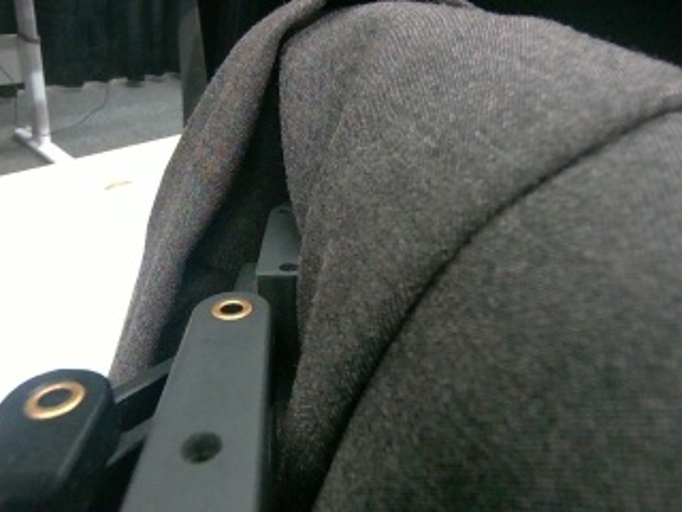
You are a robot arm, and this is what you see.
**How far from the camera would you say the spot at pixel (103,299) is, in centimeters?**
Estimated at 32.3 cm.

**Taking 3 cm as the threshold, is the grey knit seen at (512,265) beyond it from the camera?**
Yes

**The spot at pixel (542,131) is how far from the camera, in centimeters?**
It's roughly 5.2 cm from the lens.

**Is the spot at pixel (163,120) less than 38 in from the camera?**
No

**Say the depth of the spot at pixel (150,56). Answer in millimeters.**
2314 mm, roughly.

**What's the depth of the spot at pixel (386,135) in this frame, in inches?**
I'd say 2.6 in.

